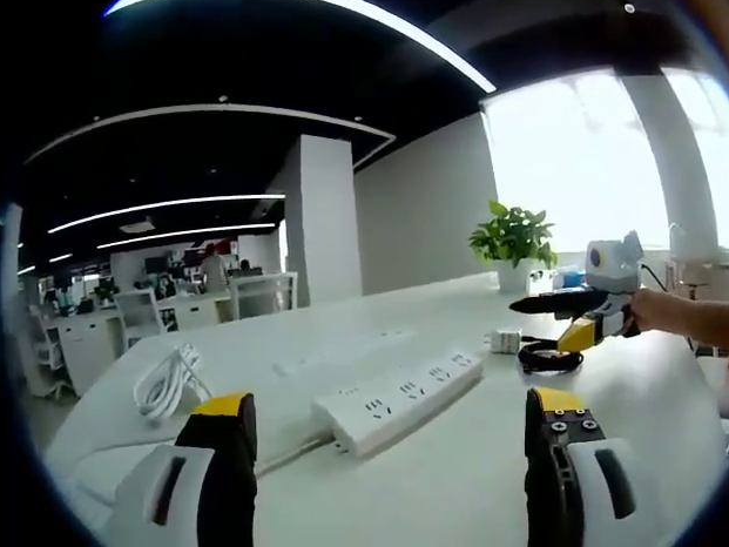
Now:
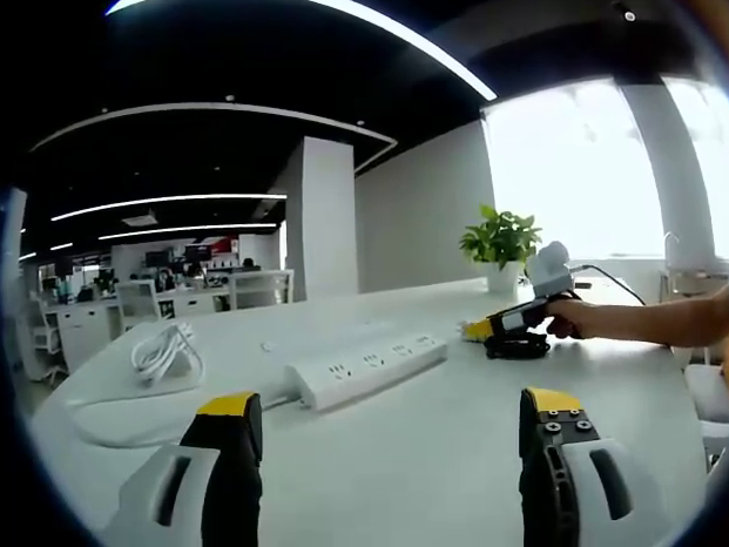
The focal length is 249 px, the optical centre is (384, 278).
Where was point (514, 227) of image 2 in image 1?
[525, 222]
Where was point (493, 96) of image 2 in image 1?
[492, 89]
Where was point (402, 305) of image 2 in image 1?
[416, 310]
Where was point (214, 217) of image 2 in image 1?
[212, 220]
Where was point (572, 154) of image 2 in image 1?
[574, 146]
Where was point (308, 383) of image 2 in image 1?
[344, 427]
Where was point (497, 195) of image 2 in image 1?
[499, 189]
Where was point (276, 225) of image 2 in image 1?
[275, 225]
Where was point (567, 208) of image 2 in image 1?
[571, 200]
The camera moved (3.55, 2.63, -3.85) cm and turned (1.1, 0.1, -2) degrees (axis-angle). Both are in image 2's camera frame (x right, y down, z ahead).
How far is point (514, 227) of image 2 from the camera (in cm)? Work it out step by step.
Same point in image 1: (525, 222)
Lens distortion: too large to triangulate
Depth ≈ 88.6 cm
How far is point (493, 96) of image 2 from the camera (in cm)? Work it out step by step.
Same point in image 1: (492, 89)
Lens distortion: too large to triangulate
Depth ≈ 176.7 cm
